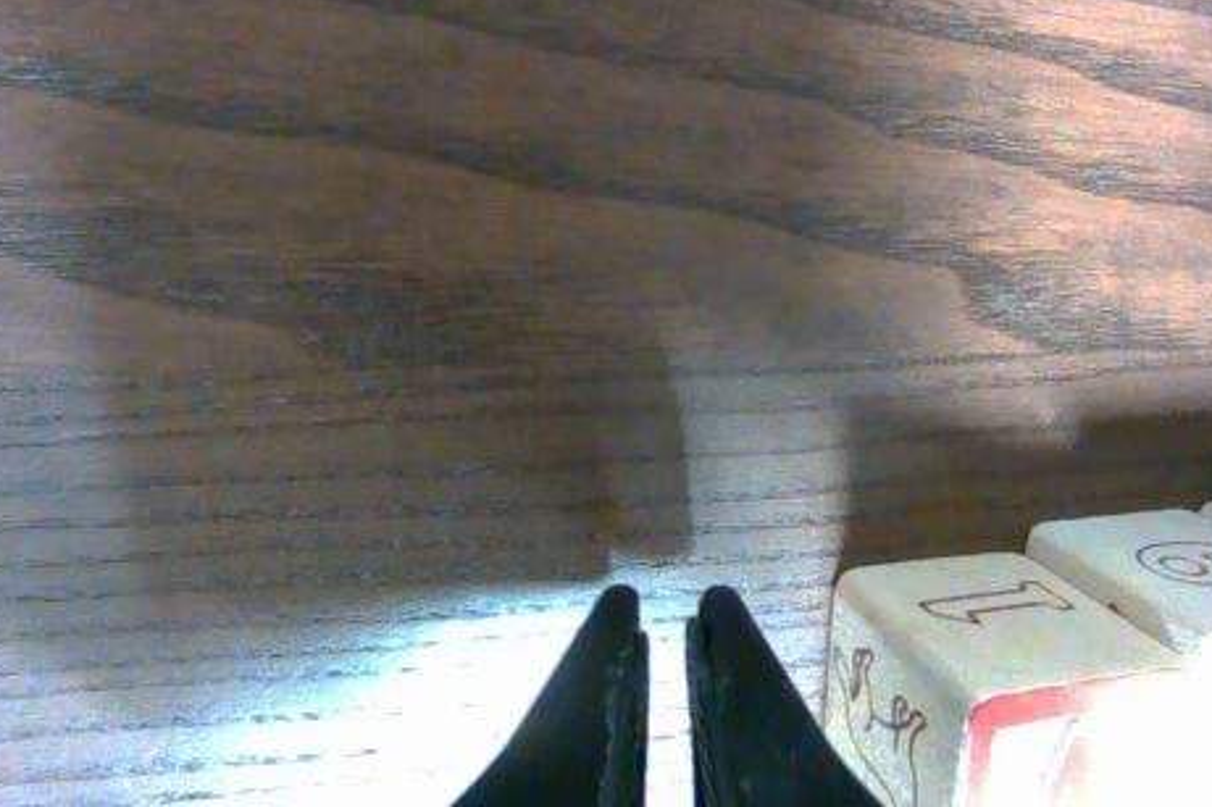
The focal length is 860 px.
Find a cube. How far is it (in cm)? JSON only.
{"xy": [1008, 700], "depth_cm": 8.6}
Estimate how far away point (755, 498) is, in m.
0.108
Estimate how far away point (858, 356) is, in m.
0.109
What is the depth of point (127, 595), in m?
0.090
